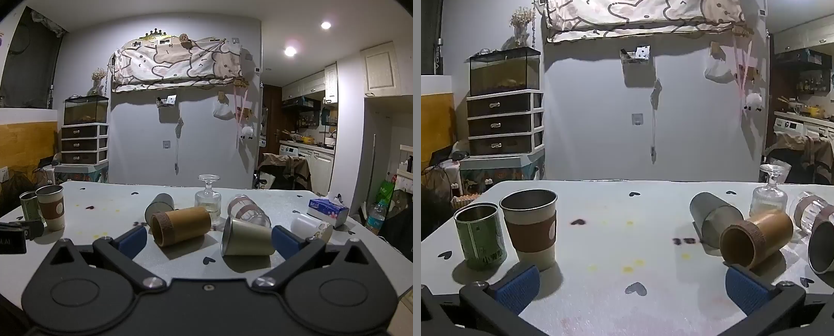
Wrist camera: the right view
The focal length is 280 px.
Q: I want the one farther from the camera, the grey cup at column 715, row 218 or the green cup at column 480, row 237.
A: The grey cup.
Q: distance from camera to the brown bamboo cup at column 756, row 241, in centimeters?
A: 34 centimeters.
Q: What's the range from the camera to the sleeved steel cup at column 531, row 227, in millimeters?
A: 343 millimeters.
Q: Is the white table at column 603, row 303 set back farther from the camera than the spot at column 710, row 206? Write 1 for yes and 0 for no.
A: 0
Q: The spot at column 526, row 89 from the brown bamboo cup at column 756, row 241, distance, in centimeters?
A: 107 centimeters.
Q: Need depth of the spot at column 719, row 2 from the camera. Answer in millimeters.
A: 1113 millimeters.
